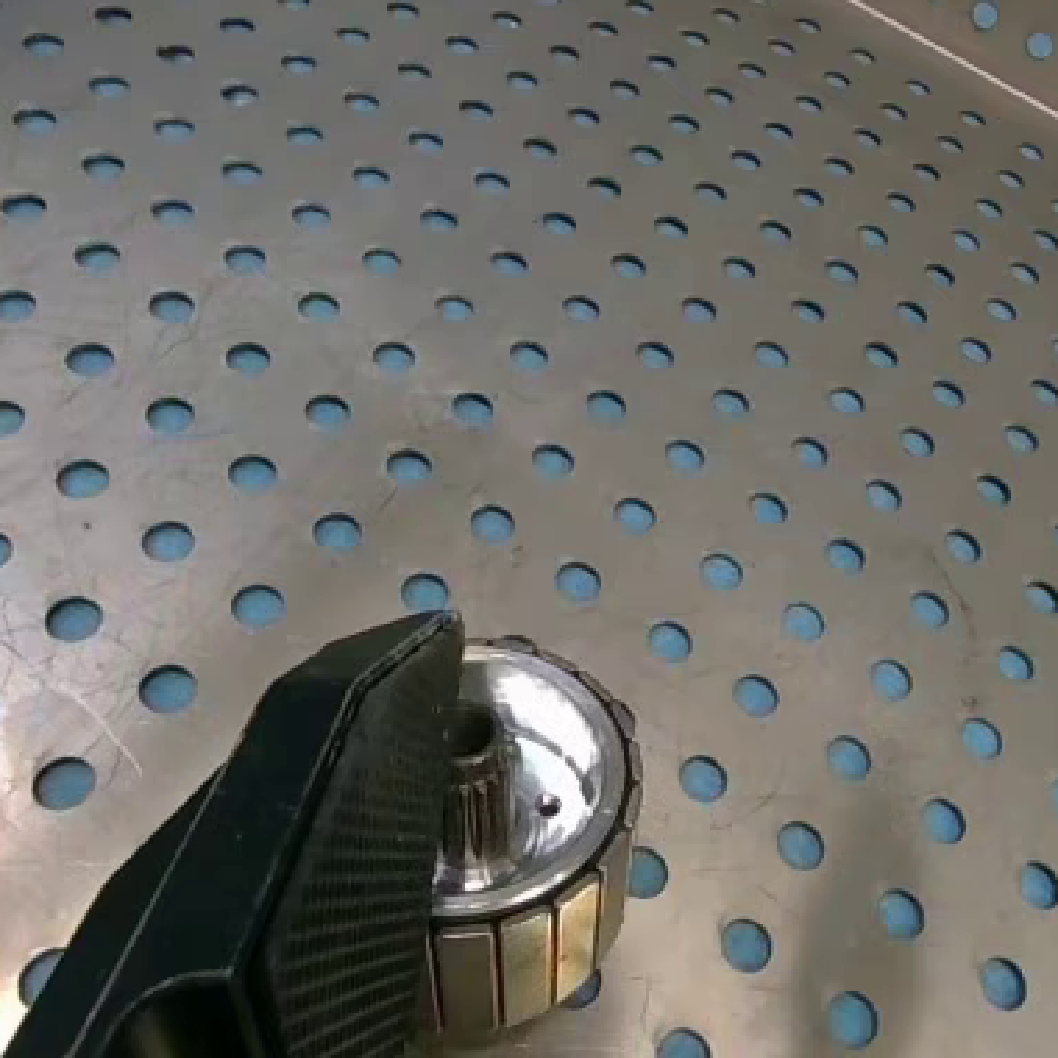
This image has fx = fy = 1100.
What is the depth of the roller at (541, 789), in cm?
11.8
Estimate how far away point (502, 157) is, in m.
0.203
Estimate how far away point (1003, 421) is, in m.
0.199
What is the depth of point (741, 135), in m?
0.226
